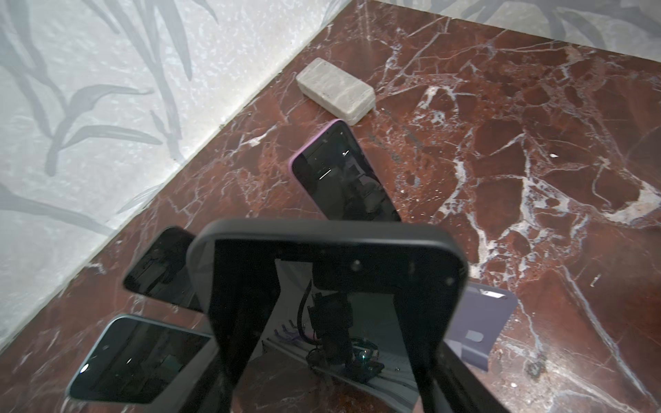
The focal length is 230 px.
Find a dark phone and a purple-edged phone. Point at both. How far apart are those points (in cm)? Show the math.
Dark phone: pixel (157, 278), depth ≈ 23.8 cm
Purple-edged phone: pixel (329, 165), depth ≈ 22.4 cm
Difference across the image ≈ 20.7 cm
Depth difference = 23.8 − 22.4 = 1.4 cm
Distance = √(difference across the image² + depth difference²) = √(20.7² + 1.4²) = 20.7 cm
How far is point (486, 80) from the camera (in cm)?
38.4
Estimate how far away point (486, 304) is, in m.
0.19
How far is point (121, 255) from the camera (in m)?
0.44
